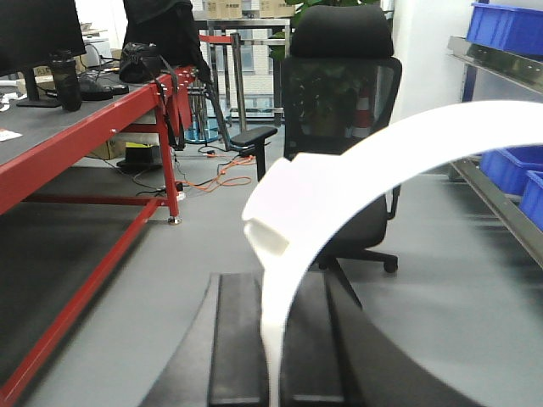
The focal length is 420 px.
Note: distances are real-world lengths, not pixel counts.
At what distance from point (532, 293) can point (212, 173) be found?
6.460ft

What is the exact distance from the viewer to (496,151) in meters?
1.849

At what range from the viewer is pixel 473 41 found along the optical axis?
203.2cm

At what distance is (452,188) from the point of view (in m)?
2.530

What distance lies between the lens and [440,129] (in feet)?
0.296

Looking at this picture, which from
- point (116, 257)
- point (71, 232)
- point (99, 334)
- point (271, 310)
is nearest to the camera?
point (271, 310)

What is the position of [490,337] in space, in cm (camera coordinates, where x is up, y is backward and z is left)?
(-53.1, -151.2, -78.9)

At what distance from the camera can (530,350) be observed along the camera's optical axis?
145.8 cm

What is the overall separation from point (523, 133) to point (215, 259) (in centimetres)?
197.2

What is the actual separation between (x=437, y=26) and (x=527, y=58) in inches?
33.66

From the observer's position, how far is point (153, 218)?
7.852 ft

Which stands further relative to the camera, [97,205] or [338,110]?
[97,205]

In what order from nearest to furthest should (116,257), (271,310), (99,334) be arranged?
(271,310), (99,334), (116,257)

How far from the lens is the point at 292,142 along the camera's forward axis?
1.842 metres

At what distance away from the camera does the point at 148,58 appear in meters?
1.981

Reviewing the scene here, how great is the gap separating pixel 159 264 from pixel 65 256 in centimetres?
47.3

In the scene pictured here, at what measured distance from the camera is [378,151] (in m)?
0.093

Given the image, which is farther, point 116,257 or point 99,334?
point 116,257

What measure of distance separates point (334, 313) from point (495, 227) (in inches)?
91.96

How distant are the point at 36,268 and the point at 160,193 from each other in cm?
79.2

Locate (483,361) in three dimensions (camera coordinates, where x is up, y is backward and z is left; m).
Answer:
(-0.581, -1.426, -0.718)

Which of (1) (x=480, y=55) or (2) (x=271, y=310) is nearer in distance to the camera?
(2) (x=271, y=310)

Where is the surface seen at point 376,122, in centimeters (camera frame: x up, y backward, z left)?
(28.1, -174.3, -44.0)
